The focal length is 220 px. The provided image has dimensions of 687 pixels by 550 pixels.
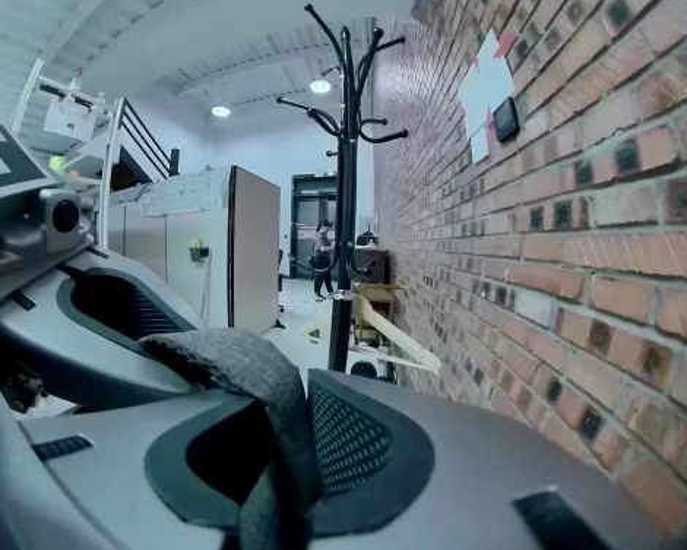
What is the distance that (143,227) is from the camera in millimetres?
1801

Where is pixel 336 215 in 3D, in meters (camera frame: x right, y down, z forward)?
(-0.013, -0.137, 0.500)

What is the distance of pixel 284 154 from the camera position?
4883 millimetres

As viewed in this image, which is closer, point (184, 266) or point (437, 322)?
point (437, 322)

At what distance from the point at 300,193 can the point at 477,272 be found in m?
5.20

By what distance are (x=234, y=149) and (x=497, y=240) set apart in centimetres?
624.9

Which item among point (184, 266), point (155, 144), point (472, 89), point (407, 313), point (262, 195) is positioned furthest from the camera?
point (155, 144)

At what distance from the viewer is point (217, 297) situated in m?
1.75

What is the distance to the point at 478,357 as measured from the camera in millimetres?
584

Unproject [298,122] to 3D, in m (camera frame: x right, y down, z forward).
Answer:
(-1.000, -3.843, 4.764)

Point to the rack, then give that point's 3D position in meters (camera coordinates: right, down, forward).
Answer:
(342, 139), at (0.007, -0.315, 0.469)

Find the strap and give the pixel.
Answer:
(284,404)

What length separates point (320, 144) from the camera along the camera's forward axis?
4.83m

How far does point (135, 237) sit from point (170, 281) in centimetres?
80.4

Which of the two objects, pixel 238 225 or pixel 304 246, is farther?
pixel 304 246

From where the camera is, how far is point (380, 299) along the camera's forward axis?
1.79 metres

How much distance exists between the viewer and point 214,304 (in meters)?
1.77

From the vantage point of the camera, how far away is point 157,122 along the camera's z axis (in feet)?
9.69

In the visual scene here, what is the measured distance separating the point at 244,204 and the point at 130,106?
3.40 metres
